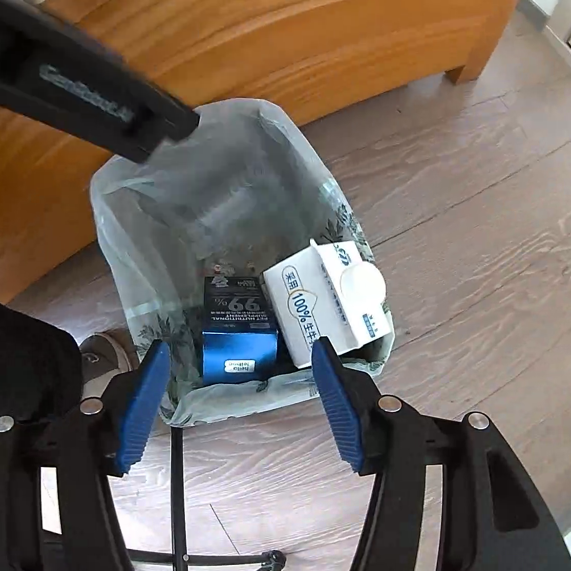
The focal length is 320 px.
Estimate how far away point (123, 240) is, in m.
0.289
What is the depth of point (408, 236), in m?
0.403
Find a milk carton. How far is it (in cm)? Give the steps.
Pixel: (322, 290)
Endpoints: (309, 243), (349, 350)
Apparent size = sqrt((349 - 309)^2 + (350 - 243)^2) = 114 px
Real size ≈ 7.1 cm
Distance from the camera = focal length * real size / apparent size = 320 * 7.1 / 114 = 19.9 cm
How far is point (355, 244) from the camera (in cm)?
23.1
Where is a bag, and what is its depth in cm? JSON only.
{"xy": [234, 197], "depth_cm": 37.4}
